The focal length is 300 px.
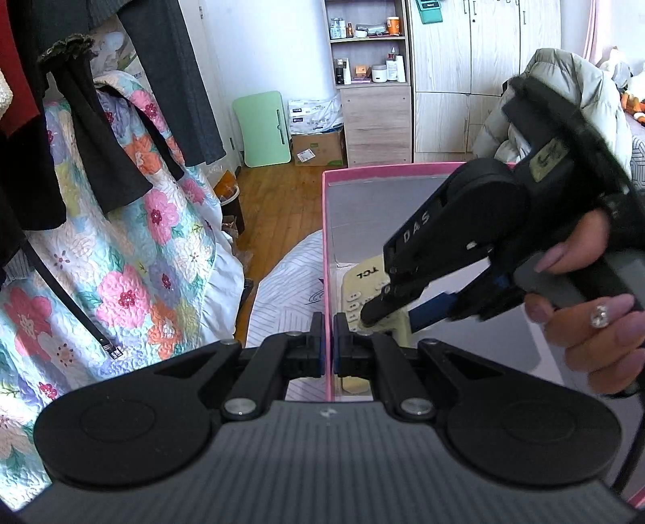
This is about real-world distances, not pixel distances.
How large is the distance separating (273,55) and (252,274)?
1.508 m

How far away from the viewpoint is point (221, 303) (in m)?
1.027

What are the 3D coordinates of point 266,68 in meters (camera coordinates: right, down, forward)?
(-0.402, -1.283, 1.839)

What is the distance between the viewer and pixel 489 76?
4.815ft

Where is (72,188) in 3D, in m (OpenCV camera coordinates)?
(-0.496, -0.121, 0.435)

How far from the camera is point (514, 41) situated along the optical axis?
49.87 inches

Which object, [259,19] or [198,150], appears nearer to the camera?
[198,150]

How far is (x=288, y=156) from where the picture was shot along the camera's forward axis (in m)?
2.253

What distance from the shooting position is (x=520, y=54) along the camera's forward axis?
1.313 meters

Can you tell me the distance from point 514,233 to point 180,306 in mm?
924

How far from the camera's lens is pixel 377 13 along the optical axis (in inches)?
58.15

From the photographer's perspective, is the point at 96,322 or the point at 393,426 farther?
the point at 96,322

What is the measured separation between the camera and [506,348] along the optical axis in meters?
0.209

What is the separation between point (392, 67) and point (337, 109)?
0.481 meters

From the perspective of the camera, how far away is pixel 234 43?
1.703 meters

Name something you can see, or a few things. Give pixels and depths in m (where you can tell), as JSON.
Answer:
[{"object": "remote", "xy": [358, 282]}, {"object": "floral quilt", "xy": [132, 258]}, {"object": "puffy jacket", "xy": [593, 86]}, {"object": "striped sheet", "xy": [290, 282], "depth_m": 0.315}, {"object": "cardboard carton", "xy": [318, 149], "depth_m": 2.063}, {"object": "wooden floor", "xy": [277, 194], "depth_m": 1.936}]

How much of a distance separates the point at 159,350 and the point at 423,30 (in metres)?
1.974

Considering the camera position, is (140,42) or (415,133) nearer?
(140,42)
